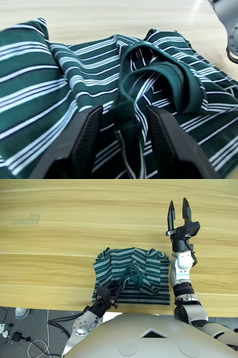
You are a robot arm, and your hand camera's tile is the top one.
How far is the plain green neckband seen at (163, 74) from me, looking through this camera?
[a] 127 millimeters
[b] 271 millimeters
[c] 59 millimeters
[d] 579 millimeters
a

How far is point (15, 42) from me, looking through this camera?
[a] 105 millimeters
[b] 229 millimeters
a

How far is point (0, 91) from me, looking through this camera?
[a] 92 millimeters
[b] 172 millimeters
a

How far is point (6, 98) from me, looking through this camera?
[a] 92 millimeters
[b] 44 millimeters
a

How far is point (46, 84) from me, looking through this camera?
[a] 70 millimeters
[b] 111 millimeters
b

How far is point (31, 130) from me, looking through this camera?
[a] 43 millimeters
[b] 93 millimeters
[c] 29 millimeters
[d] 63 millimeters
b

